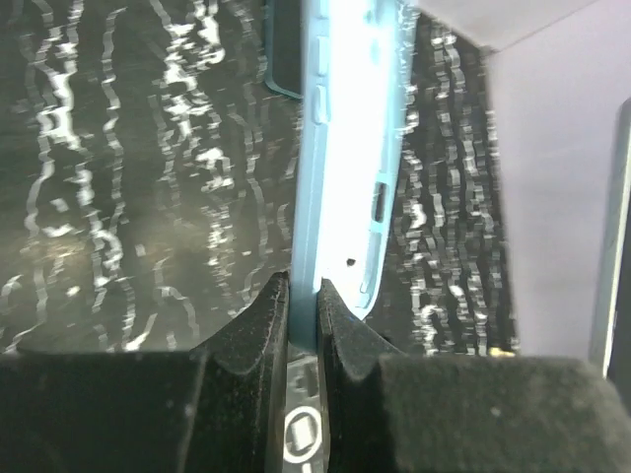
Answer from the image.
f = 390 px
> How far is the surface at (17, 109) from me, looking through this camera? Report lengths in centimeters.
29.1
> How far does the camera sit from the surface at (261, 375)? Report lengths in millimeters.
64
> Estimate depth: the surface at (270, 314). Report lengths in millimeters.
102
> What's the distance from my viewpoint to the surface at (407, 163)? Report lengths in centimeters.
56.7
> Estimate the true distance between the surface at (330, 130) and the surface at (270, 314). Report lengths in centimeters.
5.7
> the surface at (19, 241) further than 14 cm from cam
Yes
